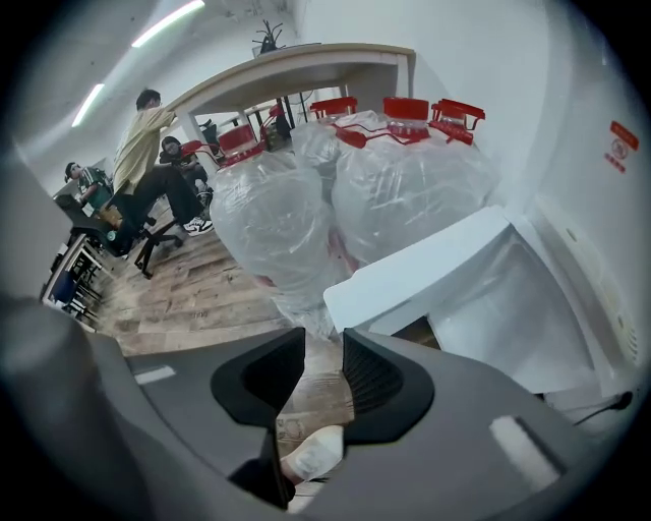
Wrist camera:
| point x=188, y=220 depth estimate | 892 millimeters |
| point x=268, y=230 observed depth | 240 millimeters |
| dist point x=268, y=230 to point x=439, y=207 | 268 millimeters |
